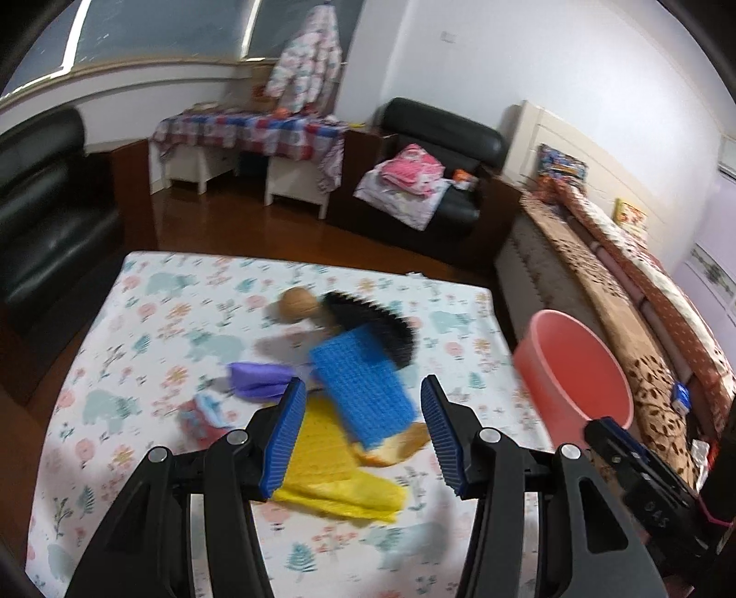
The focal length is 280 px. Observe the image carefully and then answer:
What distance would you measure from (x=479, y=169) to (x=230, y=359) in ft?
5.458

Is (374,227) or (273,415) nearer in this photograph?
(273,415)

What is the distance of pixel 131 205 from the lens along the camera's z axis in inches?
27.47

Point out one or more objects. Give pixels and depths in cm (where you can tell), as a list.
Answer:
- blue foam net (362, 390)
- purple wrapper (257, 380): 20.3 cm
- small printed wrapper (202, 414): 17.1 cm
- floral tablecloth (137, 322): 23.2 cm
- bed (621, 285)
- checked cloth (252, 129): 119.7 cm

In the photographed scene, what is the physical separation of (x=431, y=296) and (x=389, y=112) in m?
1.664

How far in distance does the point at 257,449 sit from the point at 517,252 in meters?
1.355

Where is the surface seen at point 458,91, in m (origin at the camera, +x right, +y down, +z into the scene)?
(0.626, -1.482, 1.405)

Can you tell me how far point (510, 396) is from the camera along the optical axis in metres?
0.280

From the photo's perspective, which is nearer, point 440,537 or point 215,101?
point 440,537

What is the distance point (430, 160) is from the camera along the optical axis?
137.4cm

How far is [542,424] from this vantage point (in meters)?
0.250

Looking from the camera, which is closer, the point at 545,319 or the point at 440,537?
the point at 440,537

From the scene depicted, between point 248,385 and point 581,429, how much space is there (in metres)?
0.346

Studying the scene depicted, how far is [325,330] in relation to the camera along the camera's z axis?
29.4 centimetres

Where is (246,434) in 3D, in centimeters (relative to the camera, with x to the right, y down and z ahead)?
(-3.6, 3.7, 7.5)

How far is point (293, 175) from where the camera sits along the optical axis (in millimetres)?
1401

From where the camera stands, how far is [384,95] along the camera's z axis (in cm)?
152.3

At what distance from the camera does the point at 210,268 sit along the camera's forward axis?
30.8 centimetres
